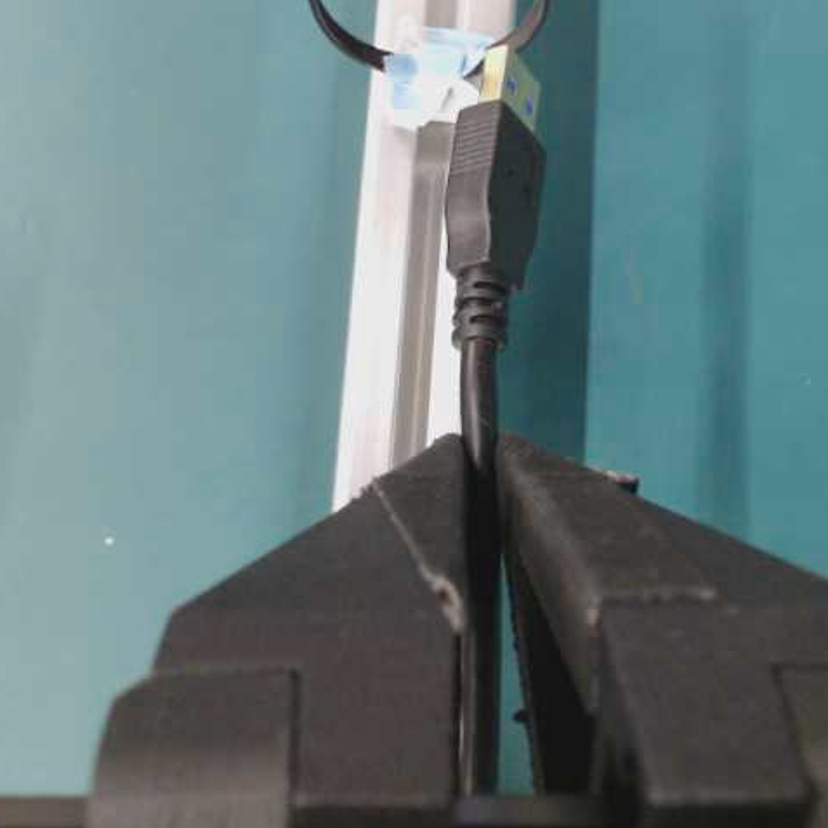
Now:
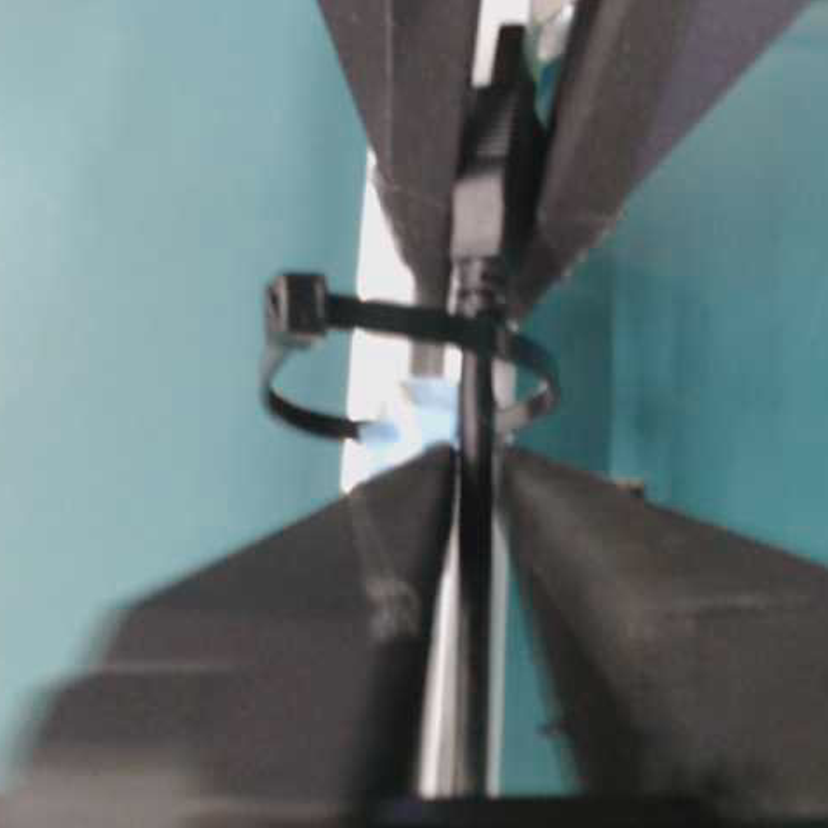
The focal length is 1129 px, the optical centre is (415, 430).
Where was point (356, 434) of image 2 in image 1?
[381, 61]
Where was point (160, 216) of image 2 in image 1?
out of view
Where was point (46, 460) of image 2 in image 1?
[112, 137]
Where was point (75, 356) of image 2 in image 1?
[137, 54]
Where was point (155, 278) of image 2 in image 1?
out of view
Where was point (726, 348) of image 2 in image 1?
[695, 48]
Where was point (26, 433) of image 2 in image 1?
[96, 115]
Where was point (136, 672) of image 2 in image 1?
on the gripper
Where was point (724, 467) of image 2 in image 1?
[691, 142]
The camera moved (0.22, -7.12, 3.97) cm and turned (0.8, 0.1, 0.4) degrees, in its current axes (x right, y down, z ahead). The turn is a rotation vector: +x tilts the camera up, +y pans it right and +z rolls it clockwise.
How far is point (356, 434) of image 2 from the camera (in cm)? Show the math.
Same point in image 1: (381, 61)
Lens distortion: small
With the camera's turn undone = (381, 61) rotated by (-0.8, -0.1, -0.4) degrees = (377, 79)
Shift in y = 79 - 434 = -355 px
Pixels from centre = 79 - 430 = -351 px
Depth = (focal length * move down - pixels from centre * move ahead) / shift = (1129 * (-7.12) - (-351) * 3.97) / (-355) = (-8038.48 - (-1393.47)) / (-355) = -6645.01 / (-355) = 18.7 cm
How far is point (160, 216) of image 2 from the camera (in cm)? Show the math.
Same point in image 1: out of view, so can't triangulate
Depth: about 24.2 cm
